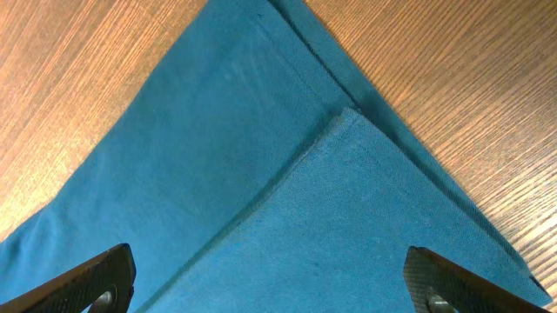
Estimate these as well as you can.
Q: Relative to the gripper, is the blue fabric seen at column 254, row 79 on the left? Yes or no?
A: Yes.
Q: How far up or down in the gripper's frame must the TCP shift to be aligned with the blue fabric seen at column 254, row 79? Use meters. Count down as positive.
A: -0.032
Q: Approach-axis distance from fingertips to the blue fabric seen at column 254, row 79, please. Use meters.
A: 0.163
